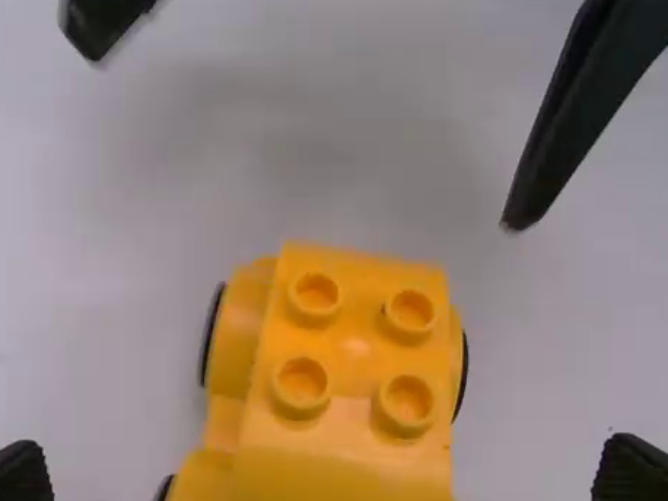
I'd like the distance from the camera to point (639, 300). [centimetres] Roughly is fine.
18

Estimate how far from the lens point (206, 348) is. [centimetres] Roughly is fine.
14

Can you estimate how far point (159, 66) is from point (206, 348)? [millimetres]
124

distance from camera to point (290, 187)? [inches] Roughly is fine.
7

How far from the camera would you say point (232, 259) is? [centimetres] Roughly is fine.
16

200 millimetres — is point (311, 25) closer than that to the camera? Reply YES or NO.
NO

